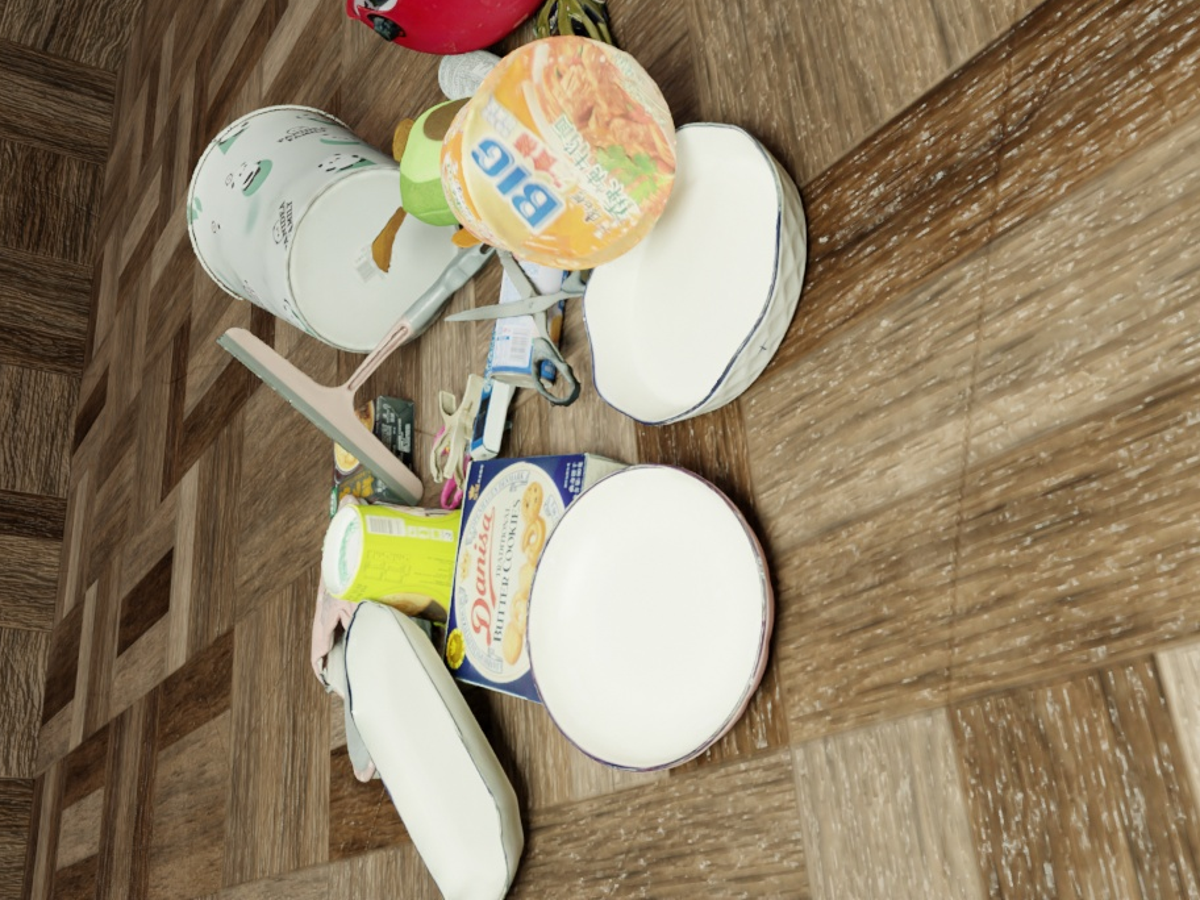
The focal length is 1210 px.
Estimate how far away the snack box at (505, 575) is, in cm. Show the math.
Opposite edges: (554, 455), (468, 684)
True size across the line of sight ~ 18.7 cm
Apparent size = sqrt((554 - 468)**2 + (684 - 455)**2) = 245 px
Distance from the camera = focal length * true size / apparent size = 1210 * 18.7 / 245 = 92.4 cm
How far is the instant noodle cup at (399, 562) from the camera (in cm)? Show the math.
Opposite edges: (321, 551), (454, 569)
True size across the line of sight ~ 11.5 cm
Apparent size = sqrt((454 - 321)**2 + (569 - 551)**2) = 134 px
Distance from the camera = focal length * true size / apparent size = 1210 * 11.5 / 134 = 103.8 cm
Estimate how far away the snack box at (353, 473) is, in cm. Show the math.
Opposite edges: (375, 397), (374, 503)
True size across the line of sight ~ 11.0 cm
Apparent size = sqrt((375 - 374)**2 + (503 - 397)**2) = 106 px
Distance from the camera = focal length * true size / apparent size = 1210 * 11.0 / 106 = 125.6 cm
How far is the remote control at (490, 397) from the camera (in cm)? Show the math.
Opposite edges: (499, 337), (475, 459)
True size across the line of sight ~ 10.7 cm
Apparent size = sqrt((499 - 475)**2 + (459 - 337)**2) = 124 px
Distance from the camera = focal length * true size / apparent size = 1210 * 10.7 / 124 = 104.4 cm
